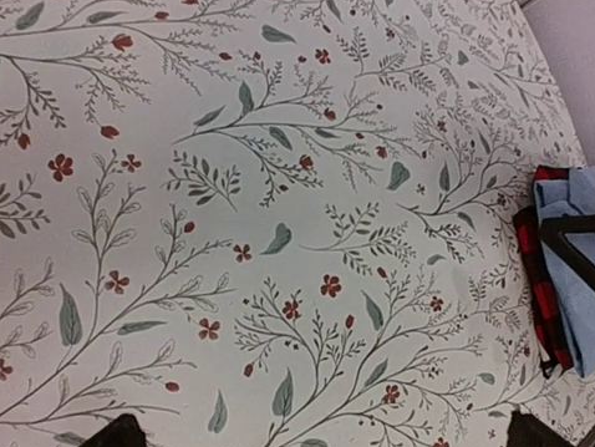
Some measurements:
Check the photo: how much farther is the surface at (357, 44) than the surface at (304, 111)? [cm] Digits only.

5.3

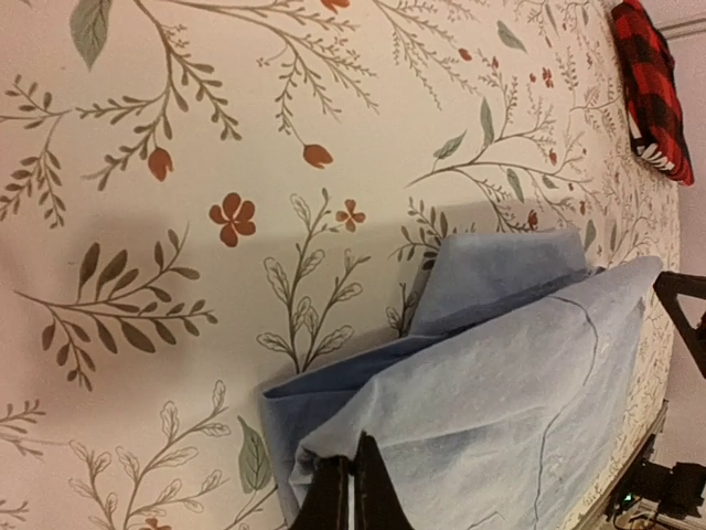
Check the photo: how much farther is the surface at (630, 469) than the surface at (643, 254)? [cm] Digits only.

7.2

